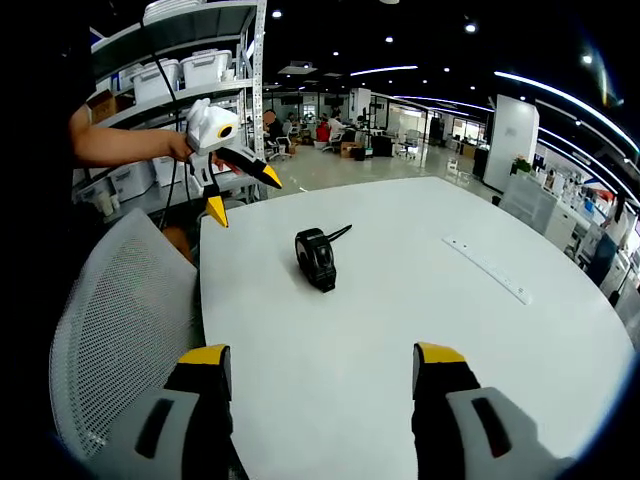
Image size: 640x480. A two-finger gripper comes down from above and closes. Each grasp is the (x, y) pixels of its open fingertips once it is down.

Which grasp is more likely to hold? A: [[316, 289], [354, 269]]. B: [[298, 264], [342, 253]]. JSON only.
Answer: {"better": "B", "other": "misses"}

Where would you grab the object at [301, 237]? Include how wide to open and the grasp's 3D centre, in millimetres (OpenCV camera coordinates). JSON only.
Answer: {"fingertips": [[291, 255], [333, 244]], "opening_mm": 78, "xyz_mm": [-17, 5, 364]}

